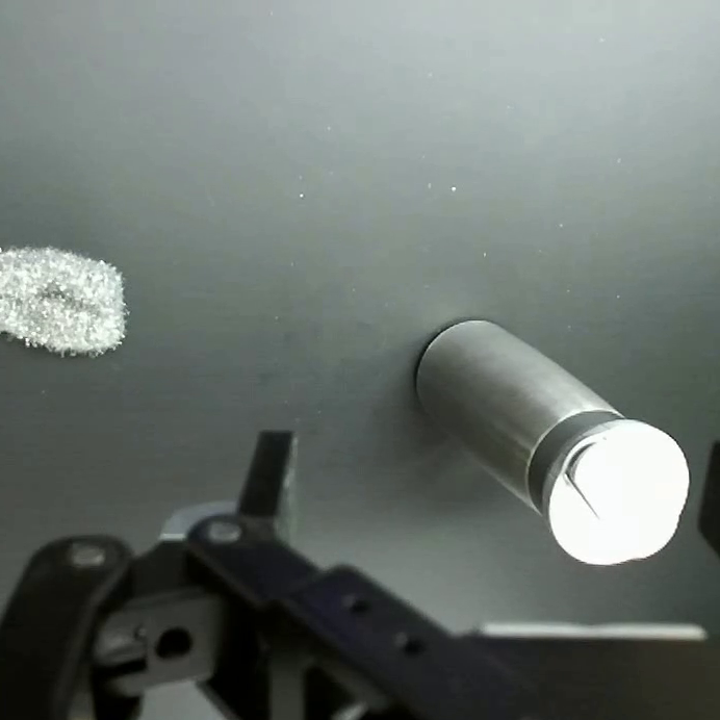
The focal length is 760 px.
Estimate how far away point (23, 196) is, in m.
0.522
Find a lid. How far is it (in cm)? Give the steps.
Pixel: (617, 497)
Edge pixels: (594, 563), (642, 423)
Size in the image = √((642 - 594)² + (563 - 423)²) = 148 px
Actual size ≈ 8.8 cm
Depth = focal length · actual size / size in the image = 760 · 8.8 / 148 = 45.2 cm
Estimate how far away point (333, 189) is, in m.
0.574
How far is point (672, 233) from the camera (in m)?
0.658
